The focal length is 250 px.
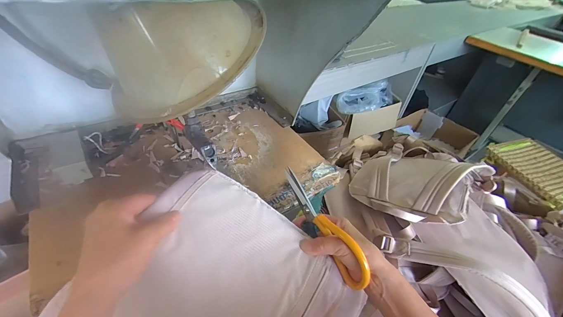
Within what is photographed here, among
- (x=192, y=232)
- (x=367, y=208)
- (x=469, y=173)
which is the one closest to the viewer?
(x=192, y=232)

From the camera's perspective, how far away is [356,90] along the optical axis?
48.64 inches

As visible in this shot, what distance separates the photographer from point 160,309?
261mm

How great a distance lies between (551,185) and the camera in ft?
3.257

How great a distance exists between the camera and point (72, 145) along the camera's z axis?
425mm

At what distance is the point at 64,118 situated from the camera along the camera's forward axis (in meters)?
0.479

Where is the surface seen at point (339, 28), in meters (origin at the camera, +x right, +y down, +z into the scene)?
(0.090, -0.202, 0.395)

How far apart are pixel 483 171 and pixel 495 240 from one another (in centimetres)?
20.3

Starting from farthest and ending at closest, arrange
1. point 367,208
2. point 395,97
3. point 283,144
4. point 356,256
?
point 395,97
point 367,208
point 283,144
point 356,256

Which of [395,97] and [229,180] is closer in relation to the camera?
[229,180]

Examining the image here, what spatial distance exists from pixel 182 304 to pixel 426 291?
0.508 metres

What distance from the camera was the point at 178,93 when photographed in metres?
0.269

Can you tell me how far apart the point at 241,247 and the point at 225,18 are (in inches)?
10.13

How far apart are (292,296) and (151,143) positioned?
1.295ft

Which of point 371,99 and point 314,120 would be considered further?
point 371,99

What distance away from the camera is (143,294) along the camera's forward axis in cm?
25.4

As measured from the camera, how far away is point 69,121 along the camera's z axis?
19.11 inches

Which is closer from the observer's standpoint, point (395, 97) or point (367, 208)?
point (367, 208)

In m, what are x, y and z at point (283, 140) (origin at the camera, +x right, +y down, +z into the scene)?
(0.005, -0.039, 0.566)

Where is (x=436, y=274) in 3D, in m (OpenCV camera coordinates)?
(0.321, 0.241, 0.530)

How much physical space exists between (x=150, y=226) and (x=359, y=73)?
3.491 feet

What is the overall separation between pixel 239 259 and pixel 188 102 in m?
0.187

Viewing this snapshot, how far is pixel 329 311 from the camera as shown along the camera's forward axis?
0.340m
